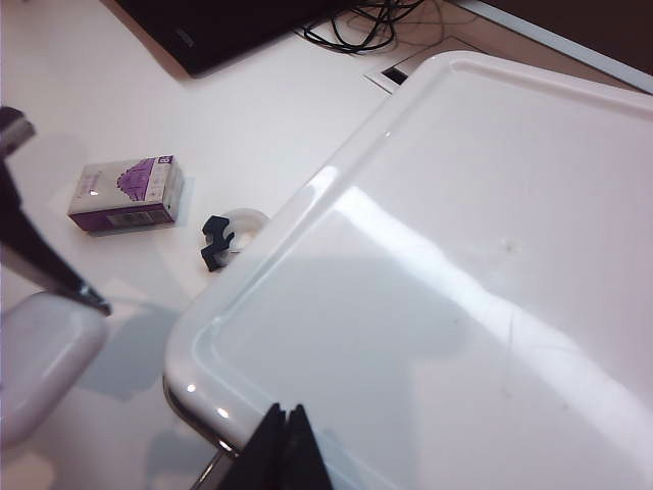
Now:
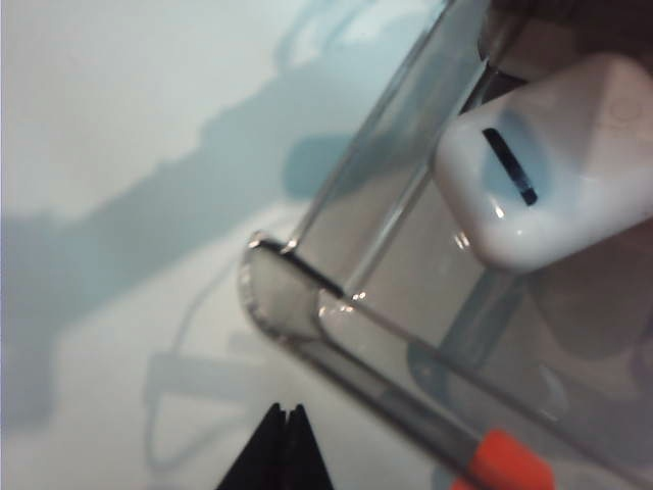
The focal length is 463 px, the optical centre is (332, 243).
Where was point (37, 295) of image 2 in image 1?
out of view
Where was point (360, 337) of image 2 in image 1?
out of view
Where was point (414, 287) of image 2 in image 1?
out of view
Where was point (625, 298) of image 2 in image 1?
out of view
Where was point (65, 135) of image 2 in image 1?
out of view
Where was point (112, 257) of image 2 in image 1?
out of view
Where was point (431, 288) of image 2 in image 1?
out of view
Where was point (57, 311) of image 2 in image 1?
out of view
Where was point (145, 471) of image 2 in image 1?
out of view
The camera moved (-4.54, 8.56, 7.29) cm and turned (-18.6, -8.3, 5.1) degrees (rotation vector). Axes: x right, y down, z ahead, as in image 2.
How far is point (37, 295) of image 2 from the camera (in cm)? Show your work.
Same point in image 1: out of view, so can't triangulate
Depth ≈ 24.5 cm
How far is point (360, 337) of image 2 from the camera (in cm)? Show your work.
Same point in image 1: out of view, so can't triangulate
Depth ≈ 18.8 cm
